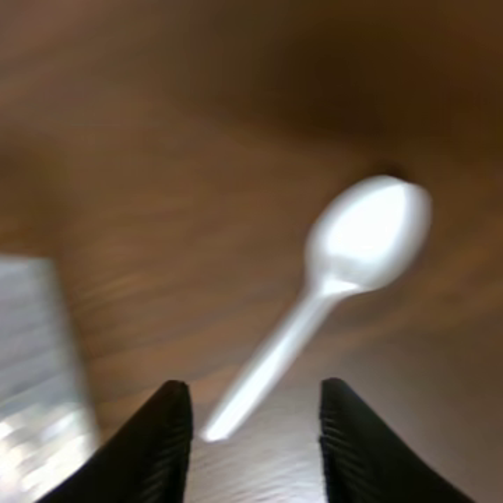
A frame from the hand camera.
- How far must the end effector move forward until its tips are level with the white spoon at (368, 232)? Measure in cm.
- Approximately 14 centimetres.
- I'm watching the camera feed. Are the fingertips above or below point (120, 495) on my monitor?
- In the frame, the fingertips are above point (120, 495).
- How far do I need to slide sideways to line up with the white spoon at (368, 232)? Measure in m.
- My estimate is 0.06 metres right.
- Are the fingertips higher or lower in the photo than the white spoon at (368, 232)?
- The fingertips are lower in the photo.
